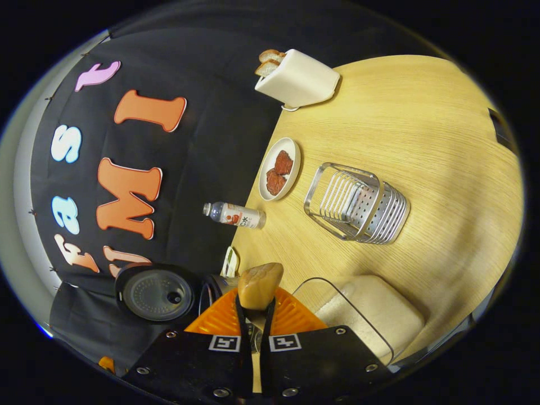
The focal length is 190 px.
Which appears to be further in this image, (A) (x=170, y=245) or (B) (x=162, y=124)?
(A) (x=170, y=245)

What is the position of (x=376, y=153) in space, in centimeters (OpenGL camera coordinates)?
(18.7, 9.7, -26.2)

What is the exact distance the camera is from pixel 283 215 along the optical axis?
1.653 feet

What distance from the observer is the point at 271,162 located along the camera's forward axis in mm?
592

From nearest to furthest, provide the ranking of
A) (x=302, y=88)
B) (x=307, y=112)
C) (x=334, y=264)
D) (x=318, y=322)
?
(x=318, y=322) → (x=334, y=264) → (x=302, y=88) → (x=307, y=112)

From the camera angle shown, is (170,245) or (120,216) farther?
(170,245)

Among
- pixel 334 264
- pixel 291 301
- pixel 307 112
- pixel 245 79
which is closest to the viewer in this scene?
pixel 291 301

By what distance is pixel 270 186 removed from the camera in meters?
0.558

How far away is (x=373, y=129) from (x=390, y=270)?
27.2 cm

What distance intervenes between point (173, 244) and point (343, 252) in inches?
30.09

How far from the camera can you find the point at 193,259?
2.715 ft

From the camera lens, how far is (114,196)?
54.1 centimetres

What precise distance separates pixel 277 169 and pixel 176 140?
0.406 m

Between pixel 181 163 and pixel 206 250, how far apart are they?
493mm

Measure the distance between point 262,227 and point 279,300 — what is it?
1.520 ft

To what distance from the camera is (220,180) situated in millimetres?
711

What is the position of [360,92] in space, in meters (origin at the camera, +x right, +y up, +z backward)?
(0.210, 0.279, -0.292)

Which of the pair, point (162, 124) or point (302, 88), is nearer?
point (302, 88)

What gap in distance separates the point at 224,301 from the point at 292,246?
0.338 metres

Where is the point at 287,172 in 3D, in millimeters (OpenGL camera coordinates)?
(50, 93, -492)

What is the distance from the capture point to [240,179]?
74.2cm

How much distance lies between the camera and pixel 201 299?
40.6cm

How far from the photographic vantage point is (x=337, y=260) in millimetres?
293
